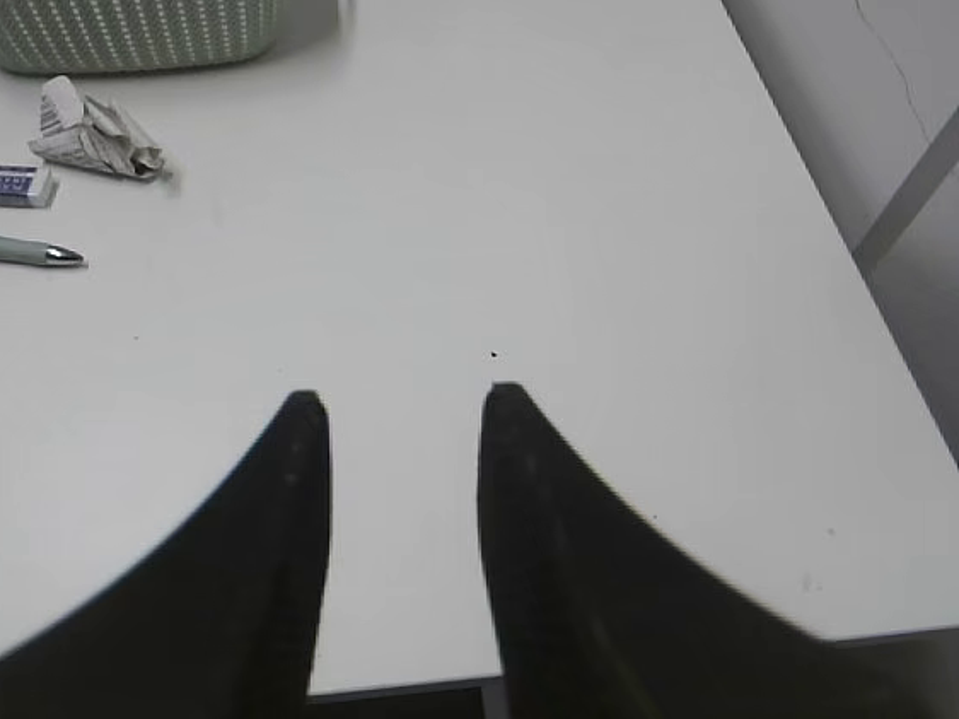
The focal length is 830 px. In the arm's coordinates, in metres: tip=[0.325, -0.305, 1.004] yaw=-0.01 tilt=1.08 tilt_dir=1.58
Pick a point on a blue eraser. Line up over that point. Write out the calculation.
Blue eraser: pixel (0, 183)
Going straight down, the gripper lands: below the image
Error right in the image ≈ -0.209 m
Error up in the image ≈ 0.253 m
Image right, in the arm's axes = (cos(yaw), sin(yaw)) = (cos(-0.01), sin(-0.01)) = (1.000, -0.010)
Image up, in the arm's axes = (-sin(yaw), cos(yaw)) = (0.010, 1.000)
Move = error right × image right + error up × image up = -0.209 × (1.000, -0.010) + 0.253 × (0.010, 1.000) = (-0.206, 0.255) m
Goal = tip + move = (0.325, -0.305) + (-0.206, 0.255) = (0.119, -0.050) m
Distance to move = √((-0.206)² + 0.255²) = 0.328 m
Already lined up (within 0.02 m)? 0.328 ≥ 0.02, so no
